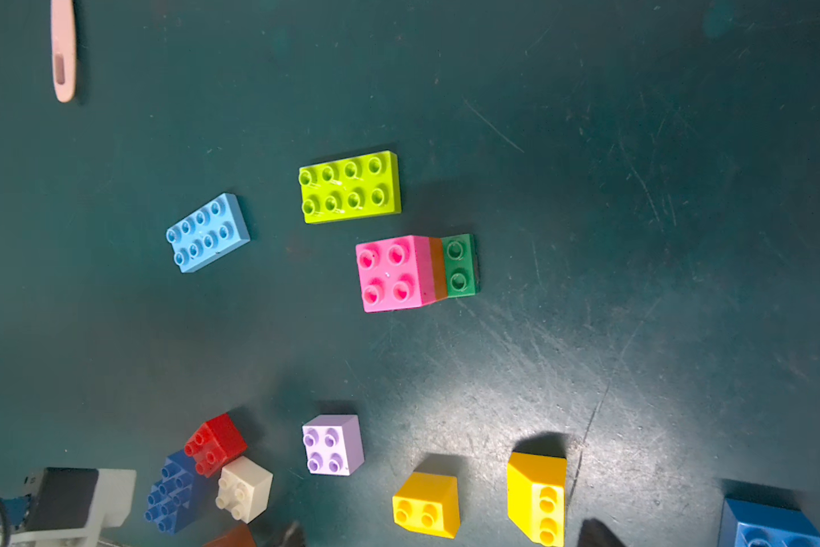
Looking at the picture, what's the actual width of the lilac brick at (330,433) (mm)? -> Somewhere near 37 millimetres.
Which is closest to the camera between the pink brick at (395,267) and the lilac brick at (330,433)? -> The pink brick is nearer the lens.
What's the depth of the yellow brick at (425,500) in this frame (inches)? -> 8.8 inches.
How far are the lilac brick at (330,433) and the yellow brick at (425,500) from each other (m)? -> Roughly 0.072 metres.
